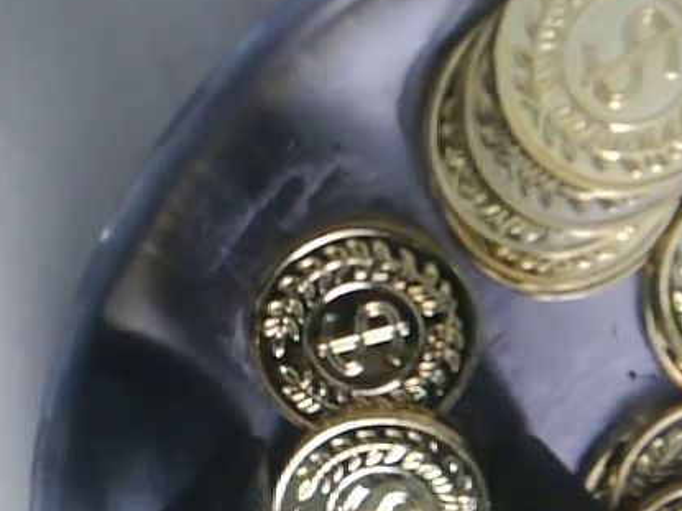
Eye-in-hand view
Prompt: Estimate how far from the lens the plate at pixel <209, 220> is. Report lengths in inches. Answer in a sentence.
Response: The plate at pixel <209, 220> is at a depth of 4.3 inches.

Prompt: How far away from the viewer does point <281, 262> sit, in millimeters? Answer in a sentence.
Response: The distance between the lens and point <281, 262> is 108 millimeters.

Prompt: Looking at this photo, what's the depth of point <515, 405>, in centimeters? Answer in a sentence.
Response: Looking through the camera, point <515, 405> is about 11.7 centimeters away.

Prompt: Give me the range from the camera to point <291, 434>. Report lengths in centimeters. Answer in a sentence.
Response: Point <291, 434> has a depth from the camera of 11.6 centimeters.

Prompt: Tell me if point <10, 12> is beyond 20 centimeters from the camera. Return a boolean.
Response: false

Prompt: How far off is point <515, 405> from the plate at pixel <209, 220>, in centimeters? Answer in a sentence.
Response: Measured in 3D, the distance from the plate at pixel <209, 220> to point <515, 405> is 5.1 centimeters.

